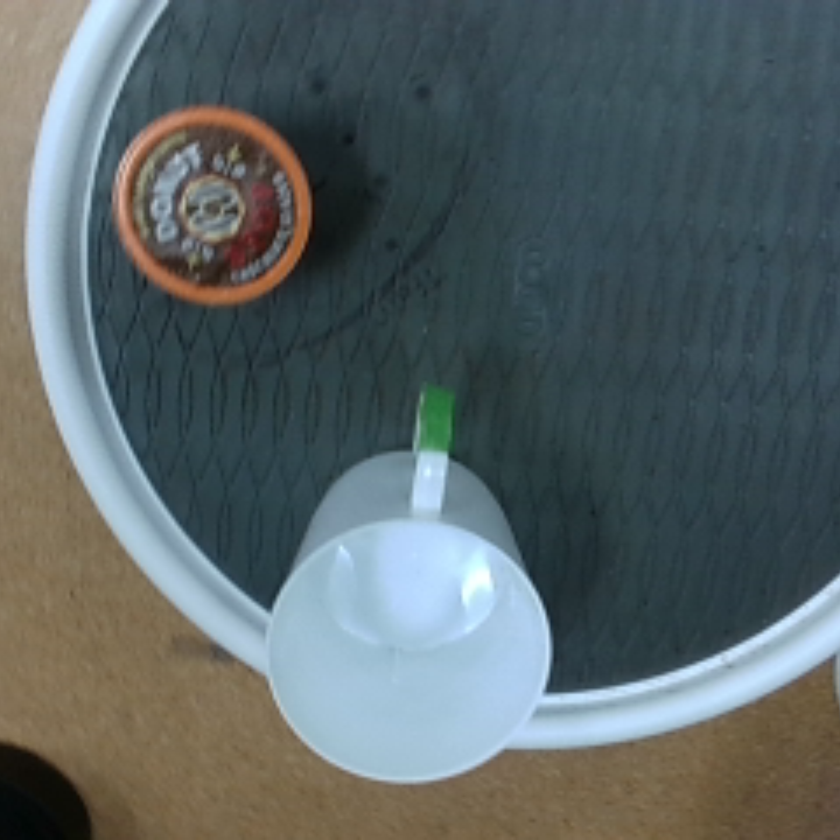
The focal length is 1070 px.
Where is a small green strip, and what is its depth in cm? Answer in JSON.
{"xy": [435, 404], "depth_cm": 27.2}
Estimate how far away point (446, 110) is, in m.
0.31
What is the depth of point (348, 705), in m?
0.29
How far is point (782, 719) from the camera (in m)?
0.57
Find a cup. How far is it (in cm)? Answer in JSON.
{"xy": [407, 638], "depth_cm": 34.2}
